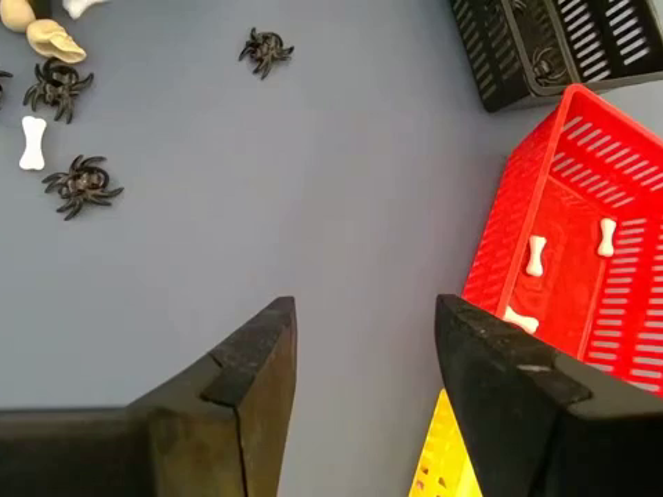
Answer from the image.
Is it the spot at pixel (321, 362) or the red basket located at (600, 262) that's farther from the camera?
the red basket located at (600, 262)

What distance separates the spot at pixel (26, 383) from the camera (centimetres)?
18.7 cm

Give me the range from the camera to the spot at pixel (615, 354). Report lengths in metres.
0.257 m

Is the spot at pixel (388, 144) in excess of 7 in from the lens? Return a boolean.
true

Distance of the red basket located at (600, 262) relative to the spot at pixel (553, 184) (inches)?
2.3 in

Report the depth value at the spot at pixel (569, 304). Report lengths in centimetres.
27.6 cm

